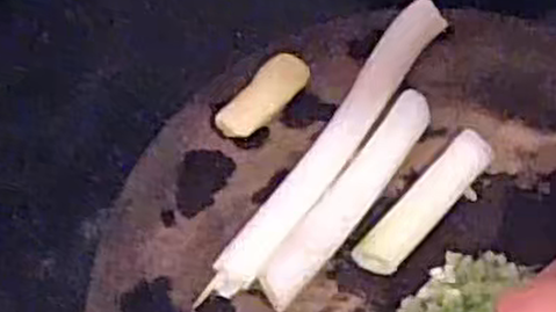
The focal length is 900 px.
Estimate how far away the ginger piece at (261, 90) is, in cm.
50.6
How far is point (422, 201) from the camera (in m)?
0.482
